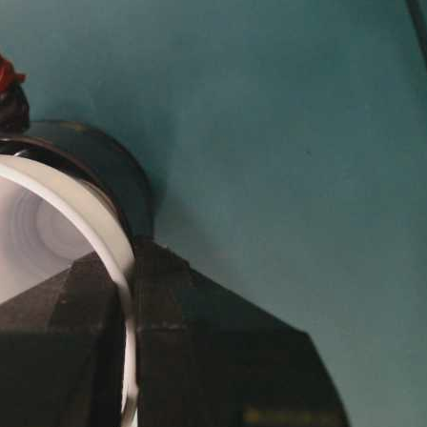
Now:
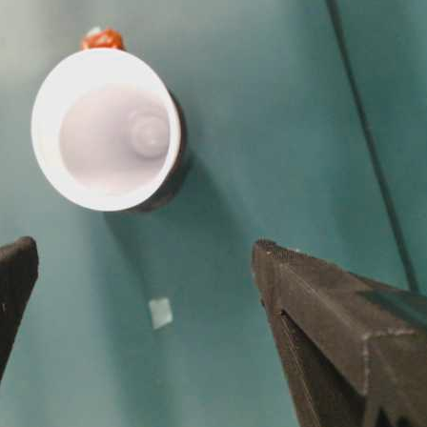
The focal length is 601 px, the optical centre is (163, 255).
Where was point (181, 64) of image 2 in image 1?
[102, 18]
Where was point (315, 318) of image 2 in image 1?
on the gripper
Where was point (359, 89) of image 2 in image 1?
out of view
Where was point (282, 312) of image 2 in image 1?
on the gripper
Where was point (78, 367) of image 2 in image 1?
out of view
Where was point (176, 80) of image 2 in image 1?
[99, 51]
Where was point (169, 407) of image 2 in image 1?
out of view
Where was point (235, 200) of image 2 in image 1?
[231, 250]
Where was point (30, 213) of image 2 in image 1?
out of view
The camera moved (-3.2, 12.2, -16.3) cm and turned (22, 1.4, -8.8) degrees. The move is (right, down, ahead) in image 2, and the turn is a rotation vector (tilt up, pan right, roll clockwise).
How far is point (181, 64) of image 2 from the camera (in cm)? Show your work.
Match in image 1: (102, 18)
Lens distortion: small
Corrected for the turn = (102, 18) rotated by (-22, -1.4, 8.8) degrees = (109, 252)
Parallax in y = 252 - 64 = 188 px
Pixels from centre = 252 - 255 = -3 px
Depth = (focal length × move down - pixels from centre × move ahead) / parallax = (601 × 12.2 - (-3) × (-16.3)) / 188 = (7332.2 - 48.9) / 188 = 7283.3 / 188 = 38.7 cm
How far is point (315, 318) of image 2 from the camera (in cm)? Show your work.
Match in image 1: it moves with the camera, so can't triangulate
Depth ≈ 8.6 cm
